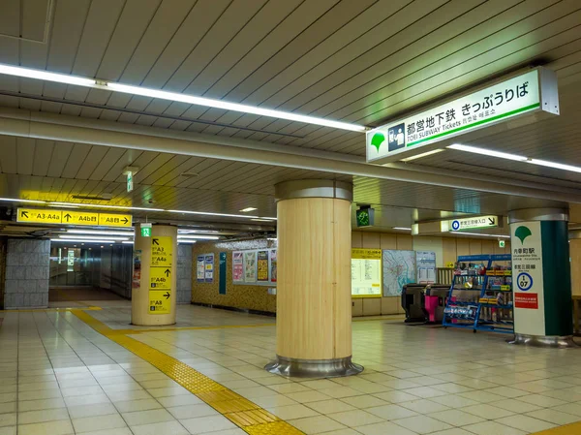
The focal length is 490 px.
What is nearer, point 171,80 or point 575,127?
point 171,80

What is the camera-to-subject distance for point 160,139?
5.84m

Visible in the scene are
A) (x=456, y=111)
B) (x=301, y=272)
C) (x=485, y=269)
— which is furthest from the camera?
(x=485, y=269)

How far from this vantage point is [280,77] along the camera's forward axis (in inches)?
166

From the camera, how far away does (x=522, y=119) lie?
3.66 meters

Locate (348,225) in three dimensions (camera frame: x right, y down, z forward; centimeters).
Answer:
(91, 12, 775)

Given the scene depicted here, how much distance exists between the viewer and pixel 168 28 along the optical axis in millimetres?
3371

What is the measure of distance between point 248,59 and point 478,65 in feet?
6.14

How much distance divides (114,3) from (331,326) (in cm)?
553

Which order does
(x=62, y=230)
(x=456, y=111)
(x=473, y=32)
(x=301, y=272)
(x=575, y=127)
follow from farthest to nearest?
(x=62, y=230)
(x=301, y=272)
(x=575, y=127)
(x=456, y=111)
(x=473, y=32)

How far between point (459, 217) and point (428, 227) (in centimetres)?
134

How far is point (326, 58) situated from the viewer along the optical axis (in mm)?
3852

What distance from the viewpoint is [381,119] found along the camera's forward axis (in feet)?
17.6

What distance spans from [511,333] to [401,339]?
10.8 feet

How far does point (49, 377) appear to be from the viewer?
6934 mm

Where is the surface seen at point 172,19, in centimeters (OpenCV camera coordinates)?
(-79, -132, 326)

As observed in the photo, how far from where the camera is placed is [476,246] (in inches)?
849

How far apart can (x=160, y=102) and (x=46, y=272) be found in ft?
58.9

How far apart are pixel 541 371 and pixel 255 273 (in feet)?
38.7

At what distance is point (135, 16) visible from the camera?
321 centimetres

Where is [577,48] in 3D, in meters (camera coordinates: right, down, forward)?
(2.16, -1.27, 3.68)

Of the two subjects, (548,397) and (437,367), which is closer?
(548,397)

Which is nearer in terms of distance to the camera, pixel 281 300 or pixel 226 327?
pixel 281 300
